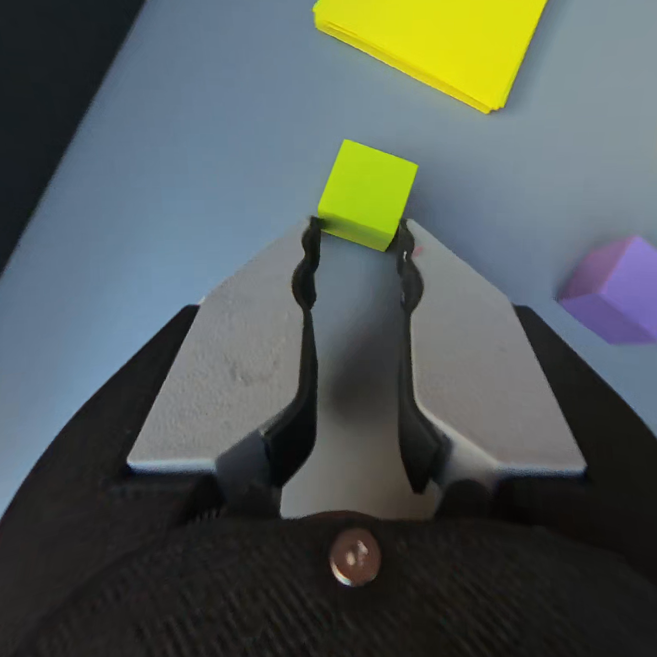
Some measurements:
What's the camera depth reading for the spot at x=20, y=437 in centimeters?
Answer:
15.0 cm
What's the camera depth reading for the spot at x=154, y=43 in centimeters?
Answer:
15.3 cm
What's the camera depth reading for the spot at x=422, y=62 in centimeters?
Answer:
14.5 cm
What's the camera depth reading for the spot at x=511, y=418 in centimeters?
Answer:
7.1 cm
